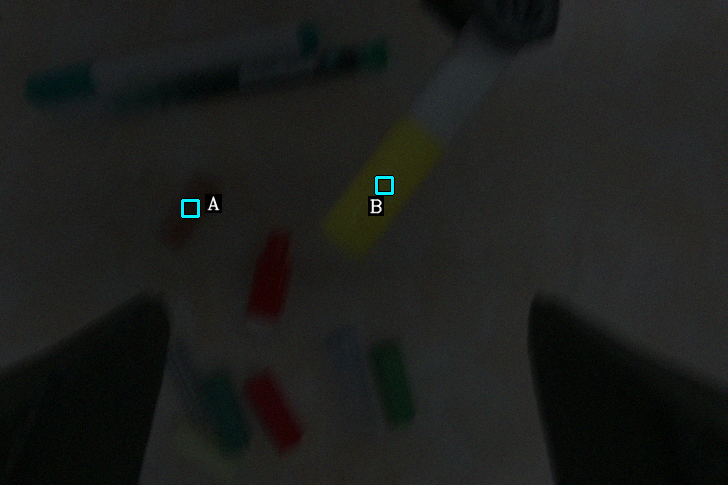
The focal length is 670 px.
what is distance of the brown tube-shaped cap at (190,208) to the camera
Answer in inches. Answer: 10.4 inches.
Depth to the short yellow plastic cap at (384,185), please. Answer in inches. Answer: The camera is 5.5 inches from the short yellow plastic cap at (384,185).
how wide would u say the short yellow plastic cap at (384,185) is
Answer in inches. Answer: Maybe 0.5 inches.
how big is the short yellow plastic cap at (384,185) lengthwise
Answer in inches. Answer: Somewhere around 1.2 inches.
